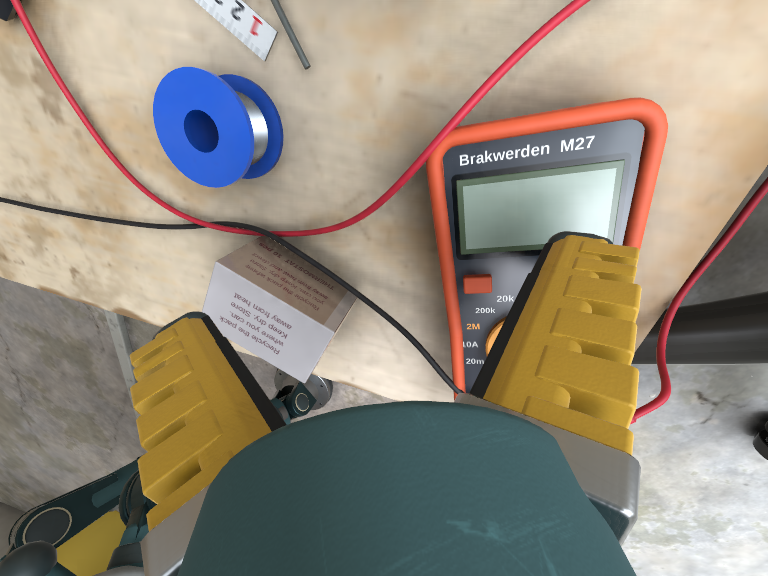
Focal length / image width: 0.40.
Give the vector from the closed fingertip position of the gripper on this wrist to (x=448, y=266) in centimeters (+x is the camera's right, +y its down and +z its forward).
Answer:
(3.0, -1.7, 2.5)

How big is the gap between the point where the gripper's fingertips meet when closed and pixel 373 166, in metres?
0.09

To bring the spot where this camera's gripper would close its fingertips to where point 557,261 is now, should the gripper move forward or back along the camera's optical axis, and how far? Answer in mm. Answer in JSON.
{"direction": "back", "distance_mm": 28}

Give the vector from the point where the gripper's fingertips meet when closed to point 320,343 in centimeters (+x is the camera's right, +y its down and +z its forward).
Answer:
(-3.2, 2.2, 5.4)

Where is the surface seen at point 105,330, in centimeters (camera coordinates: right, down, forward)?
(-51.8, 7.9, 61.1)

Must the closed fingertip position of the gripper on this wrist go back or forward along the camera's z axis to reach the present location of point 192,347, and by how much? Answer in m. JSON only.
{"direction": "back", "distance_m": 0.024}

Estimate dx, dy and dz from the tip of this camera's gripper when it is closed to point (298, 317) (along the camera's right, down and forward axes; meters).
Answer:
(-0.042, 0.008, 0.050)

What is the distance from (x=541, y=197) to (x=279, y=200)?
0.453 ft

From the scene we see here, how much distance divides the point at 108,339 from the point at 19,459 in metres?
0.81

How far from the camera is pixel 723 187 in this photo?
0.458 ft

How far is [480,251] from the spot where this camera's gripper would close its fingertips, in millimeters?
52

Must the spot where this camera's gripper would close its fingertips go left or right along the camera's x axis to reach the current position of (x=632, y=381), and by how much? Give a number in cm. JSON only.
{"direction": "right", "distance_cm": 4.5}

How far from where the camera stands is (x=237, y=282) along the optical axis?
0.17 meters

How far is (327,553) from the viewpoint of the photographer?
3.2 centimetres

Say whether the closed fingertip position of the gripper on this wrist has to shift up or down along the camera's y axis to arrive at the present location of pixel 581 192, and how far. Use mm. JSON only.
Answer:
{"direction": "up", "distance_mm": 42}

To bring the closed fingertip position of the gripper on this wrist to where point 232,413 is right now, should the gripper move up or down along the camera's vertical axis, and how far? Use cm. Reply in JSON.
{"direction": "down", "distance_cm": 2.0}

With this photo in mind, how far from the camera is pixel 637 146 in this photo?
0.364 ft

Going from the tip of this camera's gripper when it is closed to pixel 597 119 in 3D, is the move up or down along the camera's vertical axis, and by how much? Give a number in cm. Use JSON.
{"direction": "up", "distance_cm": 6.3}

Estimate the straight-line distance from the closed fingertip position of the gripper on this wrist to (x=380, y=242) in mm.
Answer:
77

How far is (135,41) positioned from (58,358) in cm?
81.2
